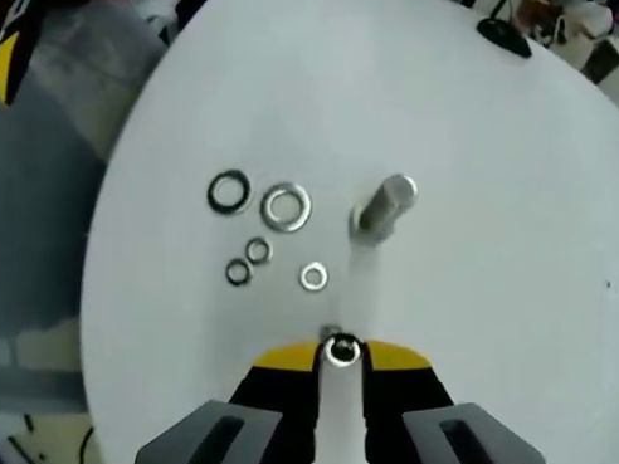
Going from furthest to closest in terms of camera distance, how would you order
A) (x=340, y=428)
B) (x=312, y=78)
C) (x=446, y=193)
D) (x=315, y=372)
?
1. (x=312, y=78)
2. (x=446, y=193)
3. (x=340, y=428)
4. (x=315, y=372)

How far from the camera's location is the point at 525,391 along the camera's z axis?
0.477 ft

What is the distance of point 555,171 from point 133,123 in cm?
44.9

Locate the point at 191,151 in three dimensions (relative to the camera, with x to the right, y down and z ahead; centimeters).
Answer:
(-9.6, -6.4, 19.4)

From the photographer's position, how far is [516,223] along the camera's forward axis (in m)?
0.182

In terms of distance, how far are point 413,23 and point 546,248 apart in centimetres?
30.9

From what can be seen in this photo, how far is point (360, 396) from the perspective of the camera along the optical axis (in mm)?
151

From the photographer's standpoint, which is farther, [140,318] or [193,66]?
[193,66]

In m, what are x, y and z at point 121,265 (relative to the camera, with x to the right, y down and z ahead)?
(-0.149, 0.027, 0.171)

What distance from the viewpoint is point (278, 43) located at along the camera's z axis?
0.225m

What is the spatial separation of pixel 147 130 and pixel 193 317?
0.170 metres

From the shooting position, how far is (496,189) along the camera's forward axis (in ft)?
0.620

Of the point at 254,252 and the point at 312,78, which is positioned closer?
the point at 254,252

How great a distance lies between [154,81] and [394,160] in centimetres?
25.8

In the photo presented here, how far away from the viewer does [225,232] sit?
17.8 centimetres

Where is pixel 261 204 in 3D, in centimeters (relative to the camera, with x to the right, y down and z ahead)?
(-3.4, -1.9, 18.2)

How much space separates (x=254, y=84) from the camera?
210 mm

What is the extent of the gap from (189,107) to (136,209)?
101 mm

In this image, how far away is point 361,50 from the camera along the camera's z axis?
224 mm

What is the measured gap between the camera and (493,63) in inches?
9.24

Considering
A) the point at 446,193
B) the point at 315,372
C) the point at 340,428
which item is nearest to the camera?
the point at 315,372

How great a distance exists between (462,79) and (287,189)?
227 mm

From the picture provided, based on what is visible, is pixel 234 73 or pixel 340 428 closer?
pixel 340 428
